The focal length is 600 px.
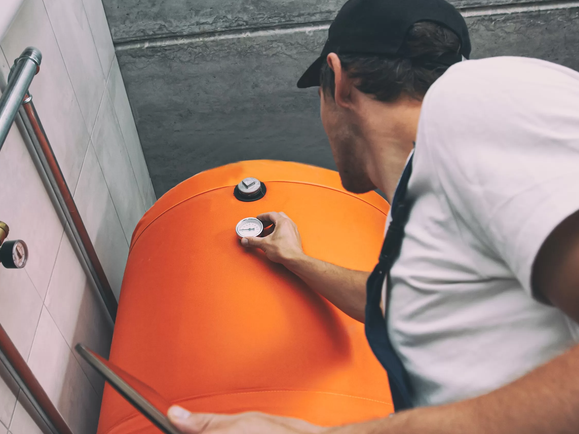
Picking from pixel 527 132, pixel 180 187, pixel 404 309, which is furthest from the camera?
pixel 180 187

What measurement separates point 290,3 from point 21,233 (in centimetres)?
120

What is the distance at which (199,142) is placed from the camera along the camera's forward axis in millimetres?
2294

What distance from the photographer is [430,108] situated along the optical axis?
0.52 metres

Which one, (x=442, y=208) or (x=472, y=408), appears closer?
(x=472, y=408)

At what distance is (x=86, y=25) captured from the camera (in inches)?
68.7

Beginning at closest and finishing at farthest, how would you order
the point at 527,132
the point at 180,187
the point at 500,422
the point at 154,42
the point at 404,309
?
the point at 500,422, the point at 527,132, the point at 404,309, the point at 180,187, the point at 154,42

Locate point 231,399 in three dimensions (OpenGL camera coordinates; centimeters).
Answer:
(-9, -30, -96)

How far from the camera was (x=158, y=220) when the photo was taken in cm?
135

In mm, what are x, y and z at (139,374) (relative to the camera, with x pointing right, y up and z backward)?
(-273, -288, -1074)

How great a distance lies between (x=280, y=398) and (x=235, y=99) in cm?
143

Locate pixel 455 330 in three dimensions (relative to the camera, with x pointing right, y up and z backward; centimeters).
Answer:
(16, -11, -56)

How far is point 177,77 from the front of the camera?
2101 mm

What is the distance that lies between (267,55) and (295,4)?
0.62 ft

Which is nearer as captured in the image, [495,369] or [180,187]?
[495,369]

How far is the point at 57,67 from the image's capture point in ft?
4.83

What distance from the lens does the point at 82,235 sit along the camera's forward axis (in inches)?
57.2

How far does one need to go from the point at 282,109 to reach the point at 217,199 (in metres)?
0.99

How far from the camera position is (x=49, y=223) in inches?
51.9

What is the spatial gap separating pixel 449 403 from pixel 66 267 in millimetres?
1124

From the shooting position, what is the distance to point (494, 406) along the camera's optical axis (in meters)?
0.38

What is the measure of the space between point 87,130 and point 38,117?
40 cm
